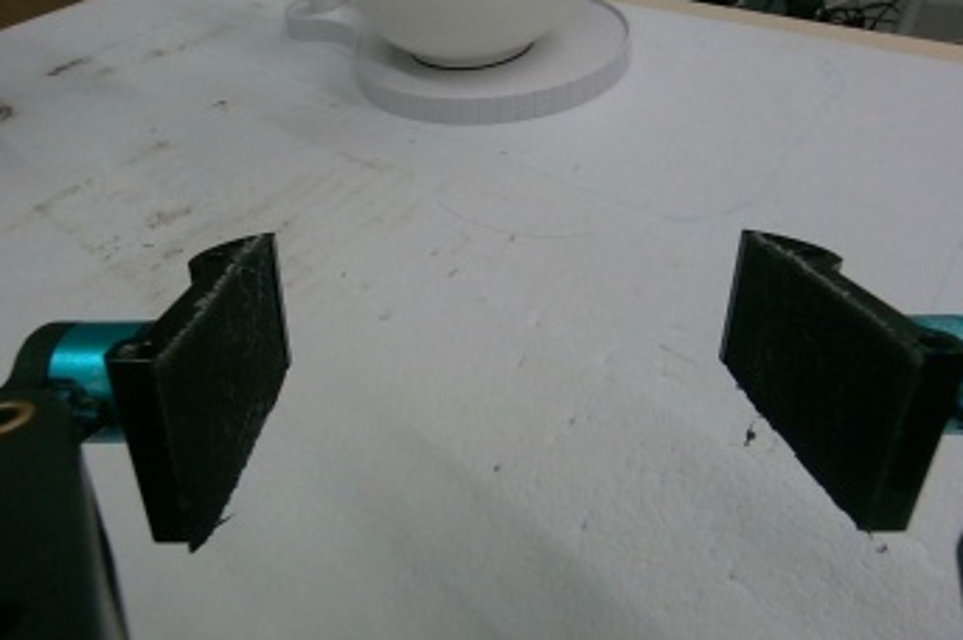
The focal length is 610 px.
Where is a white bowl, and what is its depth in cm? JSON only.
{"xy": [467, 18], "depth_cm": 30.0}
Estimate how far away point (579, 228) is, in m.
0.251
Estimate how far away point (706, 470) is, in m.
0.170
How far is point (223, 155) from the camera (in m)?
0.326
